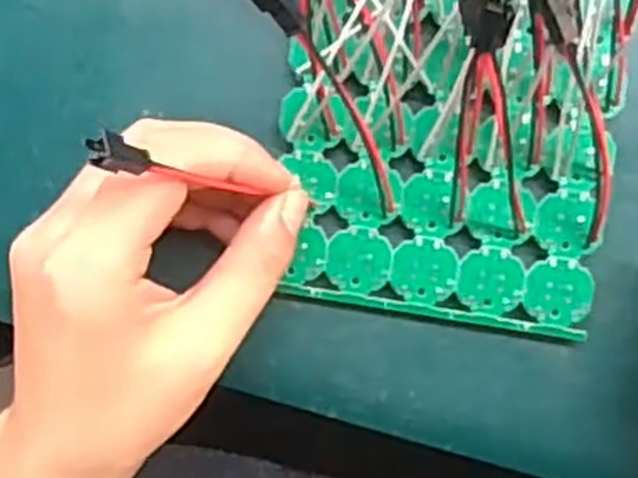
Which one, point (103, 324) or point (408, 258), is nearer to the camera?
point (103, 324)

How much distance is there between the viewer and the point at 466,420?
313 millimetres

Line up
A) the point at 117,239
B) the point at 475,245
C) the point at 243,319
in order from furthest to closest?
the point at 475,245, the point at 243,319, the point at 117,239

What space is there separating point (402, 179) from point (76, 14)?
0.13 metres

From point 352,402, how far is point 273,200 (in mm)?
82

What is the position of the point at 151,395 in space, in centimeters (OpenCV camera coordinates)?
(-4.9, 4.6, 26.1)

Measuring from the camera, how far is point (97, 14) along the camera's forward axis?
306mm

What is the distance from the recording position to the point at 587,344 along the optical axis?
308 millimetres

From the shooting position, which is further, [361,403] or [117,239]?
[361,403]

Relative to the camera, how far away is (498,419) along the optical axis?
12.31 inches

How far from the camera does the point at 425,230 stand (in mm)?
299

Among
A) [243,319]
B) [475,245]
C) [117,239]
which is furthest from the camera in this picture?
[475,245]

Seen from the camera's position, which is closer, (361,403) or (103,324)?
(103,324)

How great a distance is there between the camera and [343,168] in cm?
30.0

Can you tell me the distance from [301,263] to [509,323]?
7.1 cm

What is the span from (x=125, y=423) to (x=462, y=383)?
0.385 feet

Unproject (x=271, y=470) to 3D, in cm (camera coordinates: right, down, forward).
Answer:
(-2.2, 10.4, 40.6)

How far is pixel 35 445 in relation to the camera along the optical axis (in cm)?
27.0

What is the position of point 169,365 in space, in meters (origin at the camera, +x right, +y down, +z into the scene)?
(-0.043, 0.037, 0.260)

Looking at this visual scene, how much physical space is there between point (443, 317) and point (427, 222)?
0.106ft

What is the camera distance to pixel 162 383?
10.28 inches

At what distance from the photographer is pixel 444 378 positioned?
0.31m

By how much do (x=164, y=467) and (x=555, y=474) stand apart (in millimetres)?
179
